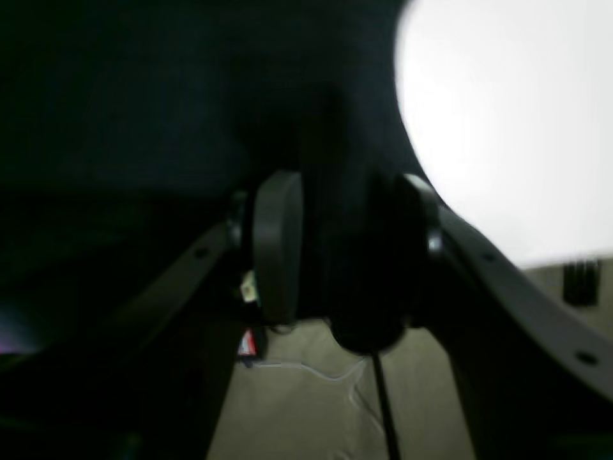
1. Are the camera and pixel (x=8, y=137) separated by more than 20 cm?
No.
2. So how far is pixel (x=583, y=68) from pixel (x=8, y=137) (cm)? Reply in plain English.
My estimate is 23.3 cm.
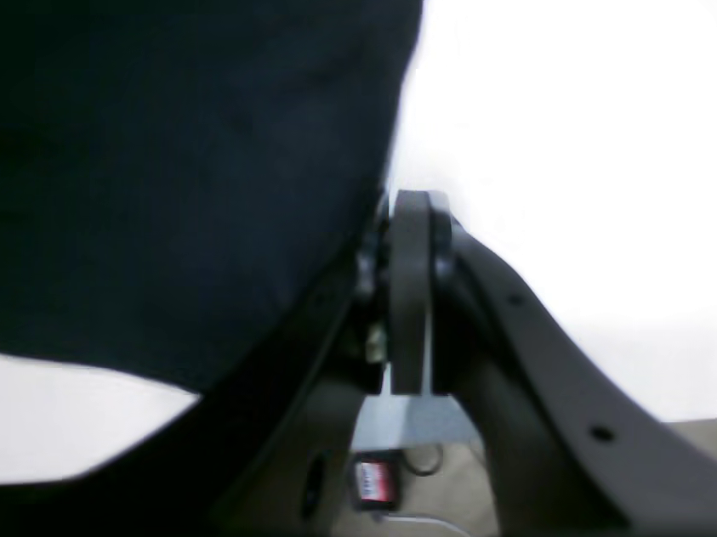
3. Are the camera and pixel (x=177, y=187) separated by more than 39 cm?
No.
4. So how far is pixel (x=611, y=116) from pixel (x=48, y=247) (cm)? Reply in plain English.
My estimate is 20.0 cm.
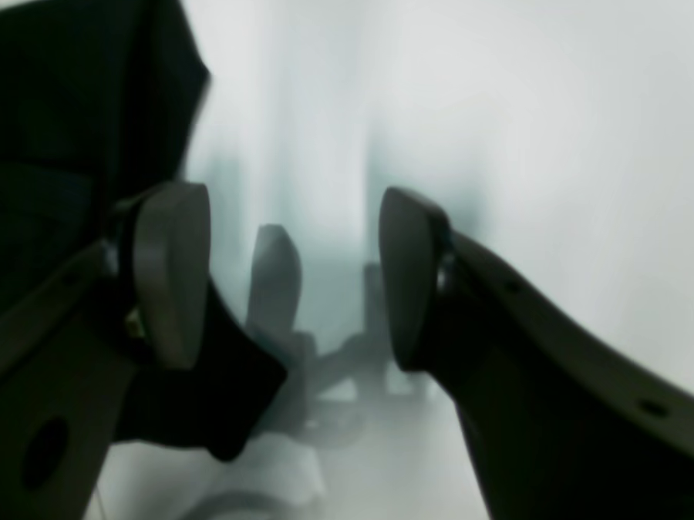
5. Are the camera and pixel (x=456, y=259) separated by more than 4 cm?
Yes.
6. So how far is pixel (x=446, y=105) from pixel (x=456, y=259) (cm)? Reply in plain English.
My estimate is 9.6 cm.
